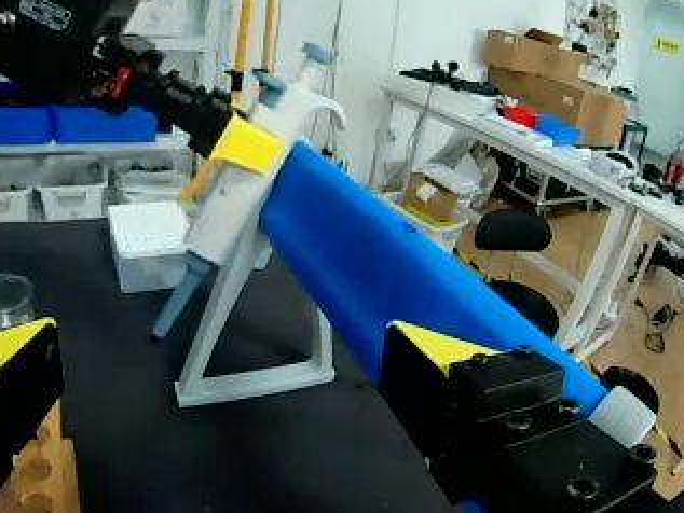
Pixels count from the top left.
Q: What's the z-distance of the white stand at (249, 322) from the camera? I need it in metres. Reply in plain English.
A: That's 0.54 m.
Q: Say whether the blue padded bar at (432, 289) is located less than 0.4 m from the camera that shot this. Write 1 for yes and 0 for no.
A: 1
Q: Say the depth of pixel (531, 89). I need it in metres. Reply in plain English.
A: About 2.86 m from the camera.
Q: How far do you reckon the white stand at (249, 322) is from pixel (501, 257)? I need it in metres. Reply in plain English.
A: Close to 2.20 m.
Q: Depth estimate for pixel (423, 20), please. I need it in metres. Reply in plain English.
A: The camera is 2.67 m from pixel (423, 20).
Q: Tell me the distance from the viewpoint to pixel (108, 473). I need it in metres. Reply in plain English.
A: 0.32 m.
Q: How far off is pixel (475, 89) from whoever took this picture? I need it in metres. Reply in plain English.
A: Around 2.16 m.
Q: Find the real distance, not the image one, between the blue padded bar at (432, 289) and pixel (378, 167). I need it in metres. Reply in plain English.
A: Best guess: 2.71 m.
